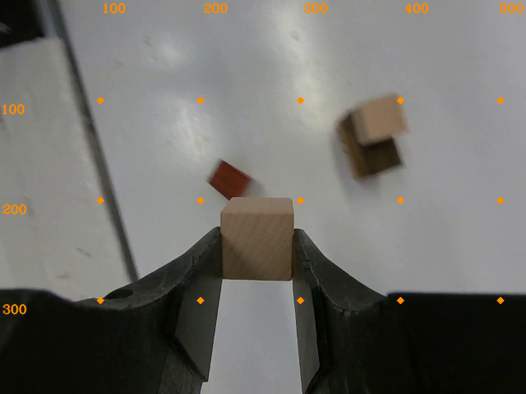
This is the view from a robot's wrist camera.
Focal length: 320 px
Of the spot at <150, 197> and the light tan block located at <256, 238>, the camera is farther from the spot at <150, 197>.
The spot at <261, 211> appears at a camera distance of 133 mm.
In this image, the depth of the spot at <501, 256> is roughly 341 mm.
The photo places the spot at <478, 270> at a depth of 342 mm.
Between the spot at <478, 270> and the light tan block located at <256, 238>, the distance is 317 mm.
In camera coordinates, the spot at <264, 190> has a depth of 350 mm.
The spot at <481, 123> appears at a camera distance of 335 mm.
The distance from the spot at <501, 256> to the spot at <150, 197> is 385 mm.
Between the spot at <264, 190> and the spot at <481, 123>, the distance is 239 mm.
